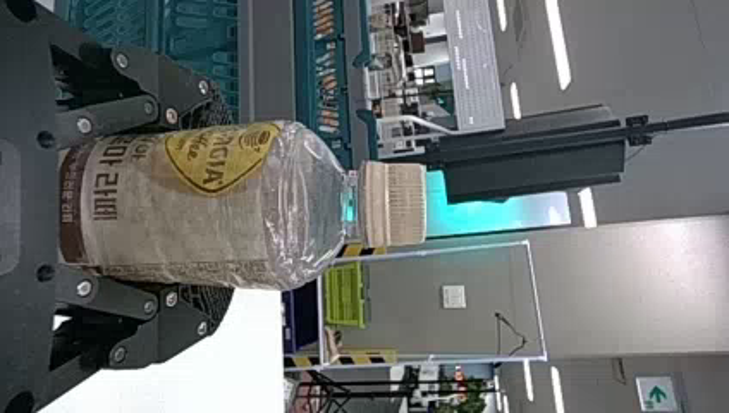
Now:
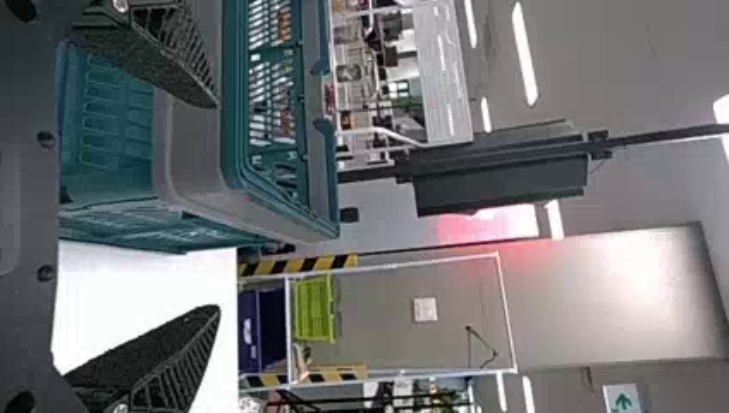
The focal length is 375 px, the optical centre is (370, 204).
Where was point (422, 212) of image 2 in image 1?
[453, 199]
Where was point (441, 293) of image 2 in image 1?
[469, 280]
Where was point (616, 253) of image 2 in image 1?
[653, 242]
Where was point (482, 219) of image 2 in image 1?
[512, 207]
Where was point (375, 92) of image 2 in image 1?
[401, 79]
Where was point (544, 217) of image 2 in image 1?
[576, 205]
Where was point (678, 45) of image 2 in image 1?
out of view
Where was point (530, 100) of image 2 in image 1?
[562, 85]
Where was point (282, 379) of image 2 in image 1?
[314, 360]
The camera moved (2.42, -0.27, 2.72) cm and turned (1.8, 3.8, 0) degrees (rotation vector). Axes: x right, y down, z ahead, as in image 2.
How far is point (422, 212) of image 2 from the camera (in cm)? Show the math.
Same point in image 1: (453, 199)
Lens distortion: small
Without the rotation = (453, 199) rotated by (-1.8, -3.8, 0) degrees = (427, 211)
Shift in x = 427 - 422 = 5 px, too small to triangulate
Depth ≈ 162.1 cm
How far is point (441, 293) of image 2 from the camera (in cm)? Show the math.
Same point in image 1: (469, 280)
Lens distortion: small
Without the rotation = (469, 280) rotated by (-1.8, -3.8, 0) degrees = (443, 291)
Shift in x = 443 - 441 = 2 px, too small to triangulate
Depth ≈ 215.5 cm
